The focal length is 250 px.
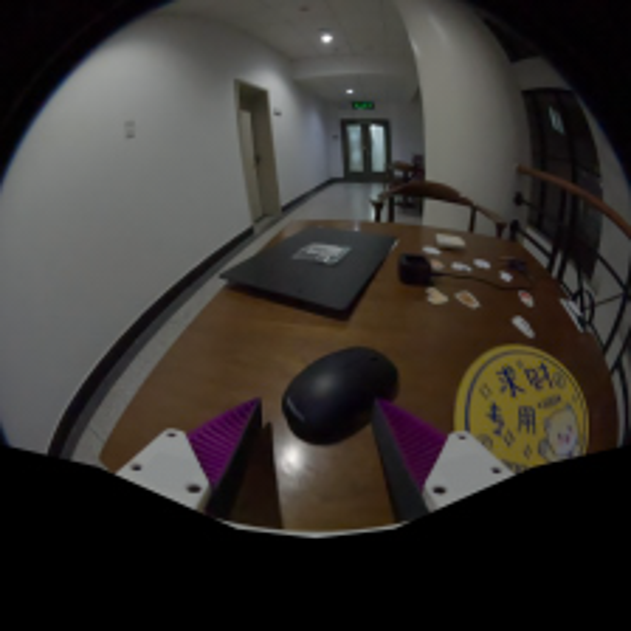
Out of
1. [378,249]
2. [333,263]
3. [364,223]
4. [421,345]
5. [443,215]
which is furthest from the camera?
[443,215]

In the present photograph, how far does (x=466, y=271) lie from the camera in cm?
38.8

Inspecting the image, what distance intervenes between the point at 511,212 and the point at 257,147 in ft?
11.018

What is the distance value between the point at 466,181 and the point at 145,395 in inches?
67.06

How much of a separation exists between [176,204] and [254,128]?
2117mm

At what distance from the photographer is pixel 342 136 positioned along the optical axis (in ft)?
17.746

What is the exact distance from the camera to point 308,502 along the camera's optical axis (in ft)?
0.454

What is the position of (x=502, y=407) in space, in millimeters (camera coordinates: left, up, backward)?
(-181, -90, -173)

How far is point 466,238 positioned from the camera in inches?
21.02

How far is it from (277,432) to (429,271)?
0.309 meters

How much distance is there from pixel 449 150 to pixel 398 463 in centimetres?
169.9

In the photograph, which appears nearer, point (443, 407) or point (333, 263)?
point (443, 407)

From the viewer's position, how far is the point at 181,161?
5.089 feet

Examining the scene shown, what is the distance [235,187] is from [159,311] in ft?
5.335

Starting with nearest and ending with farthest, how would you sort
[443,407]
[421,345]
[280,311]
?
1. [443,407]
2. [421,345]
3. [280,311]

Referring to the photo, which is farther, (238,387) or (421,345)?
(421,345)

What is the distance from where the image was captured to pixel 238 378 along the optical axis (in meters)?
0.240

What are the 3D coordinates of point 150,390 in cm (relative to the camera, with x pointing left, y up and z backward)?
(18.9, -8.6, -22.5)

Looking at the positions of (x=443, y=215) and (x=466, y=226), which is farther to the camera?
(x=443, y=215)

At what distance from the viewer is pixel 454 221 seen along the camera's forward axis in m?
1.443

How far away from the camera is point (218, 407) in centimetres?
21.1

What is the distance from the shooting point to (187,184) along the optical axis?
1718mm

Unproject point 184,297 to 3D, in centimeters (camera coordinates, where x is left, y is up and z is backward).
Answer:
(115.2, 15.3, -194.2)
